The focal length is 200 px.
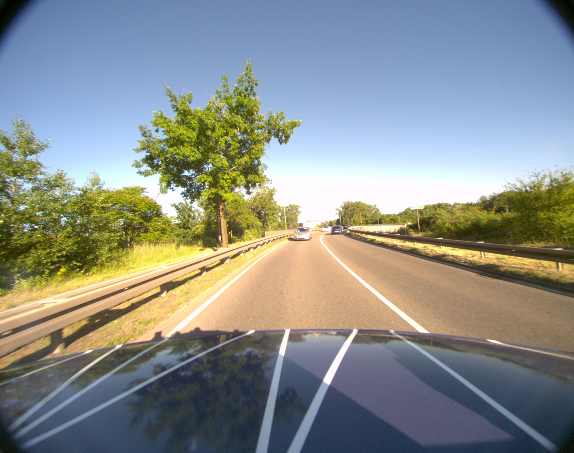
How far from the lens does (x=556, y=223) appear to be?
25.2 ft

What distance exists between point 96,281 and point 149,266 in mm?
2873

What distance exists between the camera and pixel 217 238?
18573 millimetres

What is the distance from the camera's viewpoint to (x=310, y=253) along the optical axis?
466 inches

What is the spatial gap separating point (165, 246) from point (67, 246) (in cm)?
808

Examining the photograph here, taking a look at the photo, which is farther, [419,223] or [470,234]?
[419,223]

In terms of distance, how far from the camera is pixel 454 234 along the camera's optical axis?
505 inches

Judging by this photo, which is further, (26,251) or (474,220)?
(474,220)

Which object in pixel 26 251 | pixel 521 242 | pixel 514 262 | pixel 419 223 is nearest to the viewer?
pixel 514 262

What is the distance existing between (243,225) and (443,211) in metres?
17.7

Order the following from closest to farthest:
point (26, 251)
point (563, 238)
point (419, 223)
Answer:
point (26, 251) < point (563, 238) < point (419, 223)

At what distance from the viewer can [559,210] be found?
7733 millimetres

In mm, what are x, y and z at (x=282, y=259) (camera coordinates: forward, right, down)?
(10155, -267, 1553)

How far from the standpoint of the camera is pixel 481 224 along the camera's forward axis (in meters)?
11.0

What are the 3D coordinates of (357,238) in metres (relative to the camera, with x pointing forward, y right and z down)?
(21.40, 7.37, 1.05)

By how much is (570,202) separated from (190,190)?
1607 cm

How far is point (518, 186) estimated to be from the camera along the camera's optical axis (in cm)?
905

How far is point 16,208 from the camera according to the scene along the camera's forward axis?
607 cm

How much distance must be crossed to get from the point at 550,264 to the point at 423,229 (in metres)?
12.3

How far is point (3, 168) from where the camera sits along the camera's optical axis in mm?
6255

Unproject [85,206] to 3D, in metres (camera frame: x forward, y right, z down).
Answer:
(10.56, -10.63, -1.19)

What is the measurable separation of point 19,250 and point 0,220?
108 cm

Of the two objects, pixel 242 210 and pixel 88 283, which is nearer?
pixel 88 283
